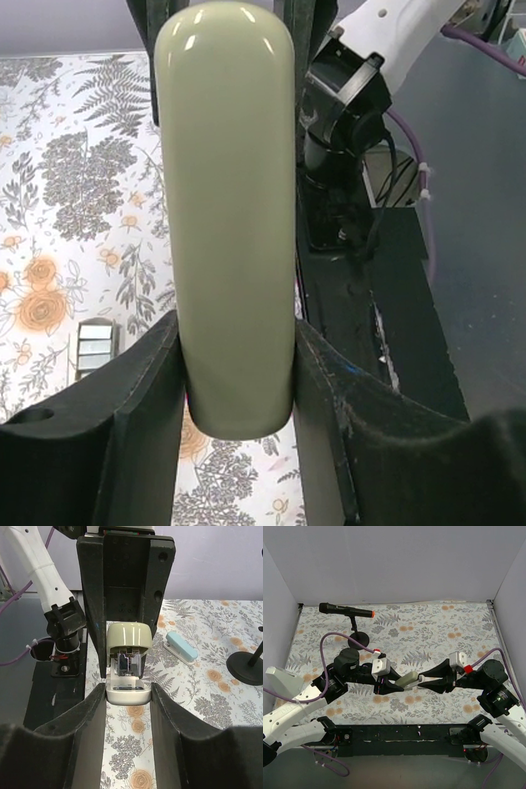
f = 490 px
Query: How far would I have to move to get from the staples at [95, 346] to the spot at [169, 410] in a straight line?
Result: approx. 0.323 metres
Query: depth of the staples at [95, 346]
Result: approx. 0.404 metres
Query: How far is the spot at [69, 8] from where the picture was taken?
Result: approx. 0.622 metres
